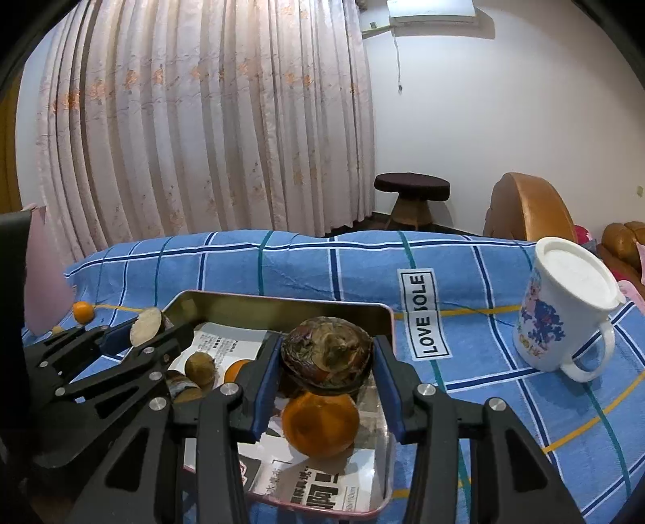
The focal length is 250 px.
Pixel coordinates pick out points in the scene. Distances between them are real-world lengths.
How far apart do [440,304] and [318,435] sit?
166mm

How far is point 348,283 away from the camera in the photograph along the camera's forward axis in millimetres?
232

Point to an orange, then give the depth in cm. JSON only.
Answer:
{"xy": [321, 423], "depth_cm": 11.7}

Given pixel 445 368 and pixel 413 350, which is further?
pixel 413 350

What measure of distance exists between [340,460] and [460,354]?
0.444ft

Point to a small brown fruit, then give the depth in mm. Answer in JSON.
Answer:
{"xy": [200, 367], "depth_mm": 168}

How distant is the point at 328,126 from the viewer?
1631 mm

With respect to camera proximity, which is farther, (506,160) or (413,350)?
(506,160)

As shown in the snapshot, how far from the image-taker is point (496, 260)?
22.4 centimetres

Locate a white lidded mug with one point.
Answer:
(564, 310)

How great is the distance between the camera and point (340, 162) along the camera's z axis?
5.954 ft

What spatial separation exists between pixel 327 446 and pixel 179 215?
1180mm

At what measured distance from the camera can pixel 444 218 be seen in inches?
84.07

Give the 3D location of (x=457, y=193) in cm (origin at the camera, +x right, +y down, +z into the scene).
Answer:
(122.6, -77.8, 195.9)

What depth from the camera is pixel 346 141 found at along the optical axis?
1791mm

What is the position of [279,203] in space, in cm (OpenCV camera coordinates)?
(-26.8, -43.9, 140.7)

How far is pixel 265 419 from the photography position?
0.235 ft

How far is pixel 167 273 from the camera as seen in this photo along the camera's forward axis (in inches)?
10.54

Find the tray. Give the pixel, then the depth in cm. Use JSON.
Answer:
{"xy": [282, 306], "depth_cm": 20.5}

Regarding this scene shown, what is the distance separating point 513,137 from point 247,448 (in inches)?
96.67

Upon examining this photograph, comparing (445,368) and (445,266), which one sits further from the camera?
(445,266)

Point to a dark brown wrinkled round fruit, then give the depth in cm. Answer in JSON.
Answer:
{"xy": [327, 357], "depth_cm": 10.1}
